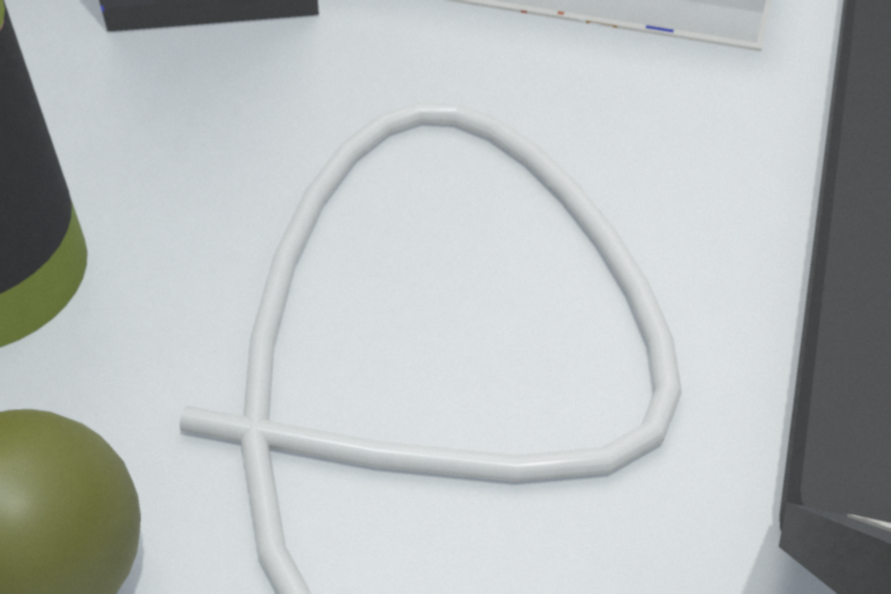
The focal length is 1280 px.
Query: What depth does the camera see pixel [331, 177] at?
a. 293 millimetres
b. 535 millimetres
Result: a
Query: Need to know if pixel [103, 576] is further from the camera than pixel [643, 89].
a. Yes
b. No
Result: b
Query: camera to pixel [808, 369] distance pls
a. 134 millimetres
b. 456 millimetres
c. 247 millimetres
Result: c
Query: Check whether the distance from the camera to pixel [599, 414] exceeds 590 millimetres.
a. No
b. Yes
Result: a
Query: From this vantage point, how far off is pixel [446, 202]?
a. 507 millimetres
b. 294 millimetres
Result: b
